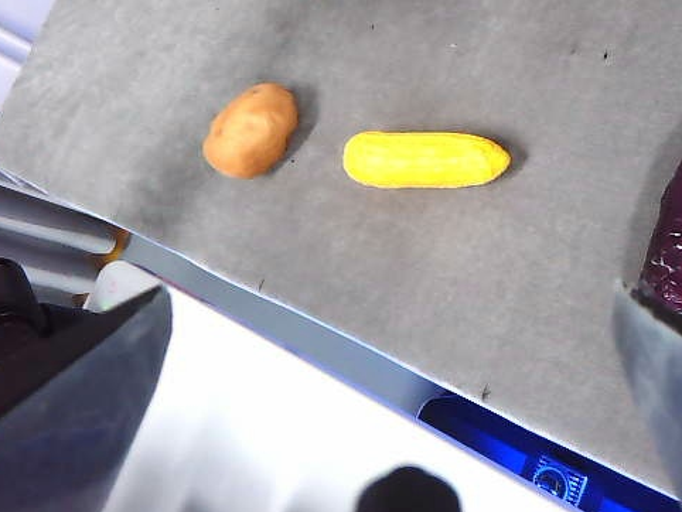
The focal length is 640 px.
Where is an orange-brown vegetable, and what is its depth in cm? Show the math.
Position in the image: (252, 129)
Opposite edges: (229, 176), (275, 84)
Size in the image = sqrt((275 - 229)^2 + (176 - 84)^2) = 103 px
Physical size: about 9.0 cm
Distance = focal length * physical size / size in the image = 640 * 9.0 / 103 = 55.9 cm
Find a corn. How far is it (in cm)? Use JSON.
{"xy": [426, 159], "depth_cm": 45.8}
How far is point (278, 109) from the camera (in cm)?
54.8
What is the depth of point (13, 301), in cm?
49.9
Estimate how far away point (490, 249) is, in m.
0.454
